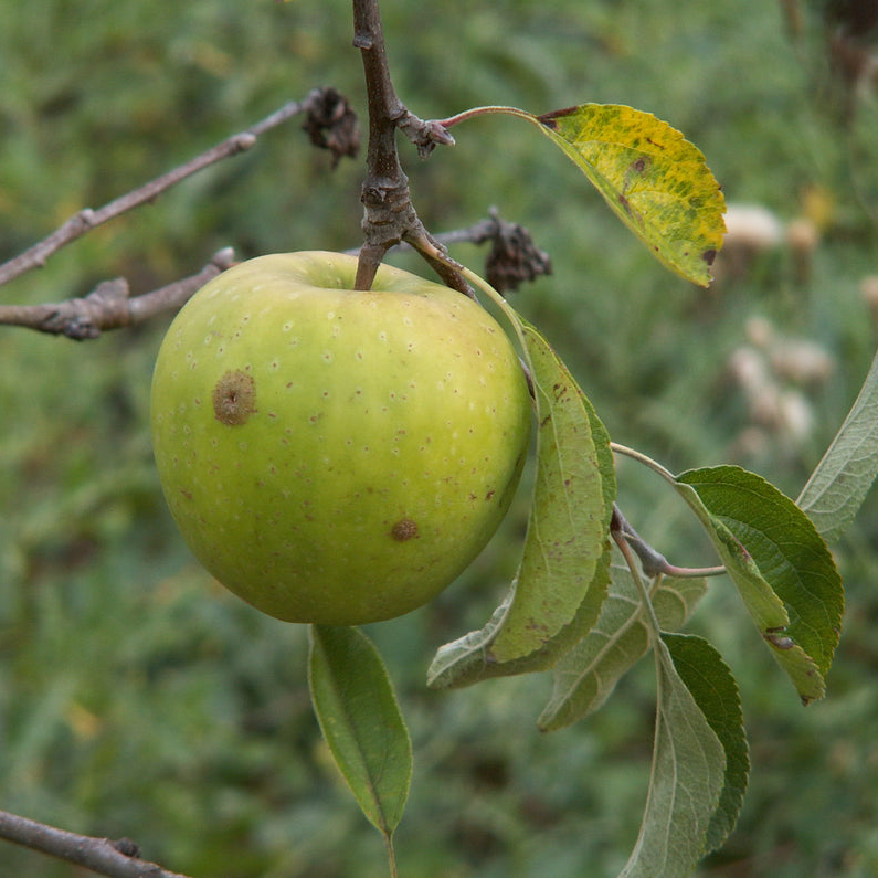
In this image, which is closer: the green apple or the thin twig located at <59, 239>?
The green apple

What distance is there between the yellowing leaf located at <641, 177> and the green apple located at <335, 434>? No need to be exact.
About 3 inches

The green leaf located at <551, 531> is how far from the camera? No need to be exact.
About 11 inches

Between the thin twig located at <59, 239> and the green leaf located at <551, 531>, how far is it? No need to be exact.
About 6 inches

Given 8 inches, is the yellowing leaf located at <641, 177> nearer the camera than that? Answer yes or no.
No

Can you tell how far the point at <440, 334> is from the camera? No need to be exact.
About 12 inches

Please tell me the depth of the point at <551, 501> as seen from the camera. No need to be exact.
About 12 inches

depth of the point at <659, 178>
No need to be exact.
About 12 inches

